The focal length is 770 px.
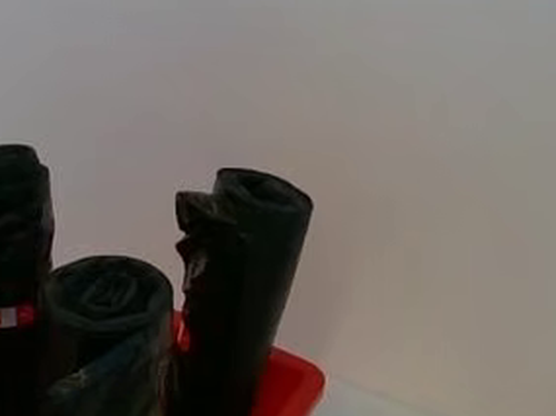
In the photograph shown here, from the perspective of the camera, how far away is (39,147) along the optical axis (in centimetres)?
52.6

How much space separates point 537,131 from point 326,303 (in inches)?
6.16

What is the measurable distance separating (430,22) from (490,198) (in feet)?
0.305

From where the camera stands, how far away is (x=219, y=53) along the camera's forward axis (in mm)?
443

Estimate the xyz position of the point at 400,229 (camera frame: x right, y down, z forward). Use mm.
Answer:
(65, 12, 435)

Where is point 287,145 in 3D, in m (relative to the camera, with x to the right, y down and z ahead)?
(0.004, -0.035, 0.444)

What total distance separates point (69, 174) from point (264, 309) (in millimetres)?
261

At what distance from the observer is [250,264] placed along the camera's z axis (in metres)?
0.302

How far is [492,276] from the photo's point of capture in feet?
1.385

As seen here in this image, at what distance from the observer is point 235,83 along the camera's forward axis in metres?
0.445

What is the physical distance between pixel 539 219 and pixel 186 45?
0.212 metres

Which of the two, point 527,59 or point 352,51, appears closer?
point 527,59

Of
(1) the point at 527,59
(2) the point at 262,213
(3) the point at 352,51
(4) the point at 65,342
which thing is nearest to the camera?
(4) the point at 65,342

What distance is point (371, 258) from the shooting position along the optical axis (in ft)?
1.470

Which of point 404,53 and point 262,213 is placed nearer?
point 262,213

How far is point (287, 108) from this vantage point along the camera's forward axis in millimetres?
436

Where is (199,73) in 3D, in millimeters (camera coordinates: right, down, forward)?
(-47, -79, 452)

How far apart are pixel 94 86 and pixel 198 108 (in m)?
0.077

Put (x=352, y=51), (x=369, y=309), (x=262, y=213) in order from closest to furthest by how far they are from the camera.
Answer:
(x=262, y=213) → (x=352, y=51) → (x=369, y=309)

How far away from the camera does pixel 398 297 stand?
1.478 feet

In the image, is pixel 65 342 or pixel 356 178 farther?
pixel 356 178

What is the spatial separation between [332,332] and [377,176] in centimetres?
10.7

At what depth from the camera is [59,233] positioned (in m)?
0.549
